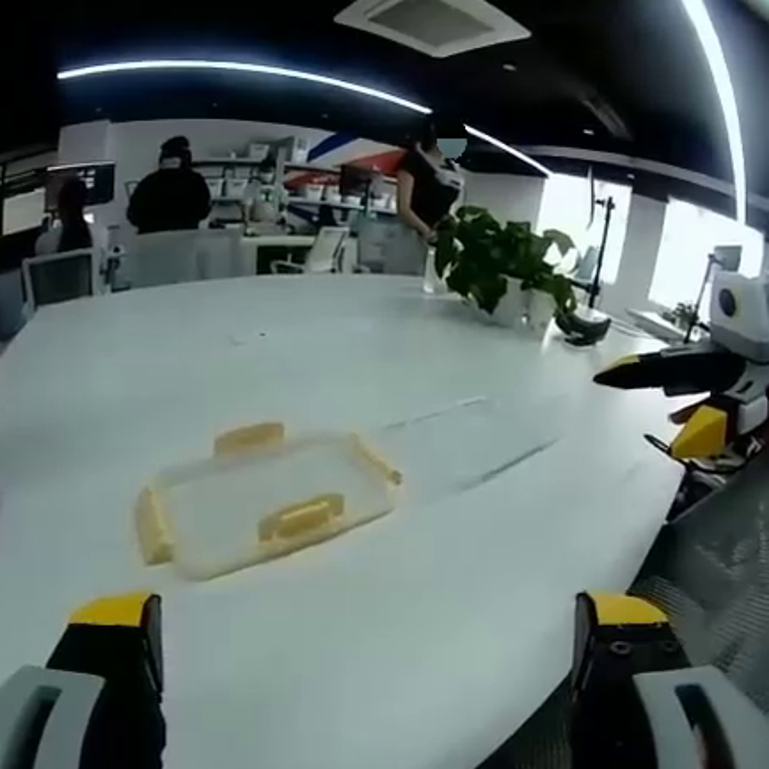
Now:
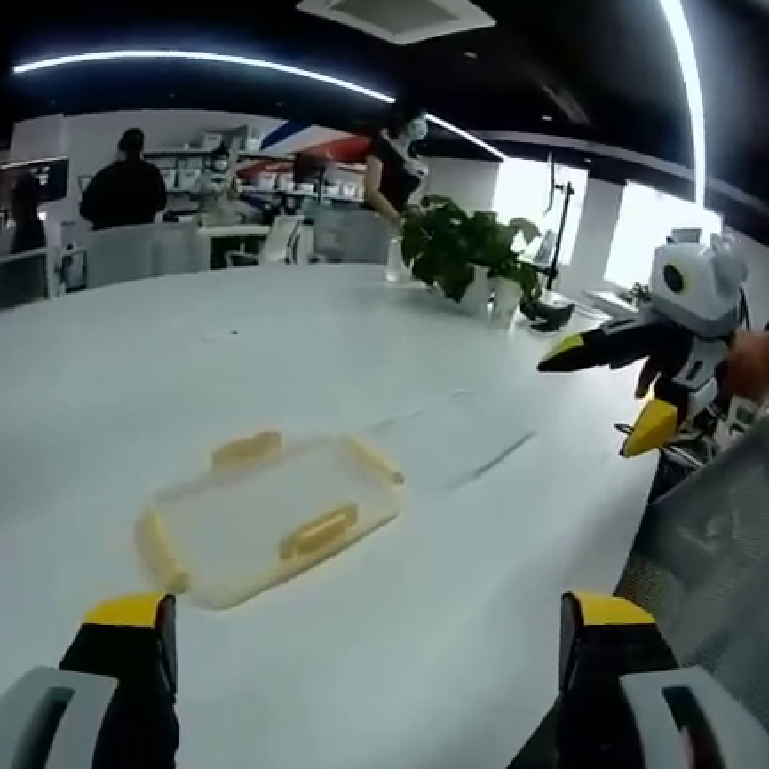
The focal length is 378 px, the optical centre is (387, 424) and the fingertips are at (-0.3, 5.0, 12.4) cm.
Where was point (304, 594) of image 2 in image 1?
[288, 575]
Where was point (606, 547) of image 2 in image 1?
[615, 560]
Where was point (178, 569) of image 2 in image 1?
[164, 539]
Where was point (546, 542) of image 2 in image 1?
[555, 549]
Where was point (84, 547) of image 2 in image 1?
[86, 516]
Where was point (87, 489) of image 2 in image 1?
[99, 466]
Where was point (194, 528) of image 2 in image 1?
[190, 507]
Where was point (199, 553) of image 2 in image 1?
[190, 529]
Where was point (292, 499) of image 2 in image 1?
[285, 489]
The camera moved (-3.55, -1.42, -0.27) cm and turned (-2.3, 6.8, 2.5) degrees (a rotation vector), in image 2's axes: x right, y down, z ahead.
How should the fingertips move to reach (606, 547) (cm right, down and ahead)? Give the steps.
Same point in image 1: (615, 560)
Lens distortion: noticeable, but triangulation still works here
With the camera's turn undone = (615, 560) rotated by (2.3, -6.8, -2.5) degrees = (560, 527)
Parallax in x = 560 - 606 = -46 px
Pixels from centre = 560 - 387 = 173 px
Depth = (focal length * move right - pixels from centre * move ahead) / parallax = (378 * (-3.55) - 173 * (-0.27)) / (-46) = (-1341.9 - (-46.71)) / (-46) = -1295.19 / (-46) = 28.2 cm
Right of the camera: about 19.5 cm
Down from the camera: about 11.1 cm
Offset = (right, down, depth) - fingertips = (19.5, 11.1, 28.2) - (-0.3, 5.0, 12.4) = (19.8, 6.1, 15.8) cm
Would closing now pinch that exact spot? no
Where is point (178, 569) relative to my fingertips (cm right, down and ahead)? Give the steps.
Same point in image 1: (164, 539)
Lens distortion: noticeable, but triangulation still works here
With the camera's turn undone = (164, 539) rotated by (2.3, -6.8, -2.5) degrees = (108, 542)
Parallax in x = 108 - 178 = -70 px
Pixels from centre = 108 - 387 = -279 px
Depth = (focal length * move right - pixels from centre * move ahead) / parallax = (378 * (-3.55) - (-279) * (-0.27)) / (-70) = (-1341.9 - 75.33) / (-70) = -1417.23 / (-70) = 20.2 cm
Right of the camera: about -13.4 cm
Down from the camera: about 9.4 cm
Offset = (right, down, depth) - fingertips = (-13.4, 9.4, 20.2) - (-0.3, 5.0, 12.4) = (-13.1, 4.4, 7.8) cm
Would closing now pinch that exact spot? no
